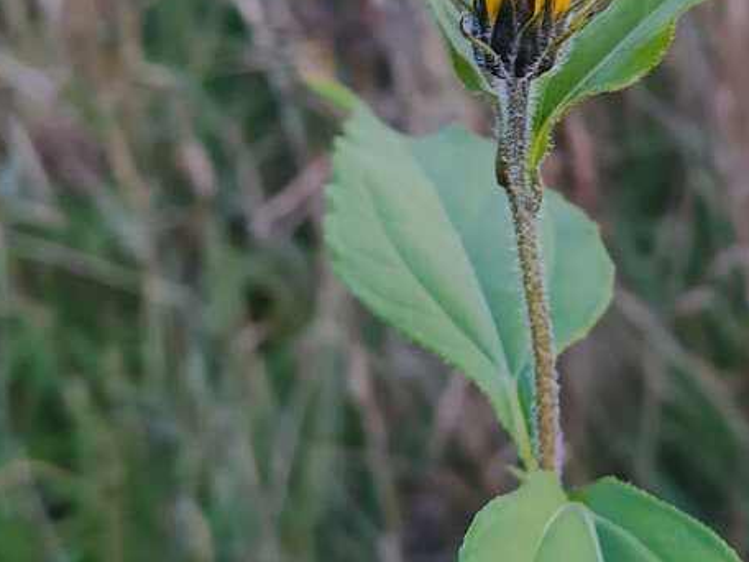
what is distance of the green stem seen at x=528, y=260 to the camera
A. 22.7 in
B. 48.3 in
C. 10.7 in
Answer:
C
